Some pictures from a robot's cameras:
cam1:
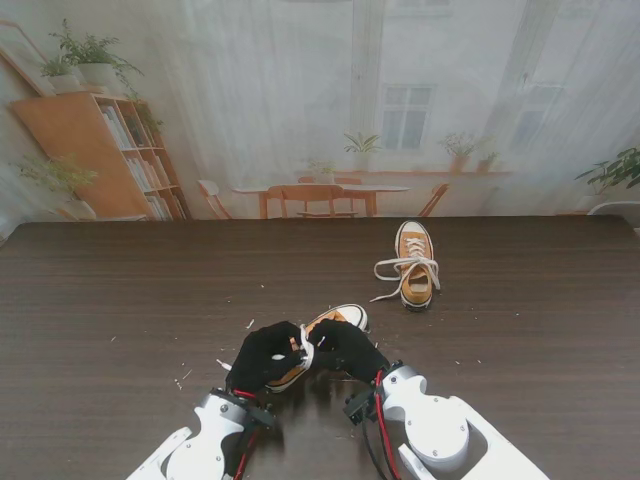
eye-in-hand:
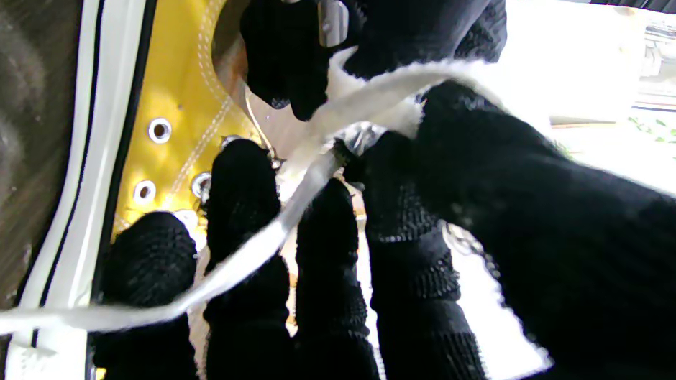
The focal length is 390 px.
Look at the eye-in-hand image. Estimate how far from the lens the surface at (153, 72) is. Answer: 13.9cm
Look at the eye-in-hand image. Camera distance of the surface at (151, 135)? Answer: 14.1cm
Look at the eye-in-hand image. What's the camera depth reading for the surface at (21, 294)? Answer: 14.4cm
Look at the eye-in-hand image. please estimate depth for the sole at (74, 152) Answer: 14.6cm
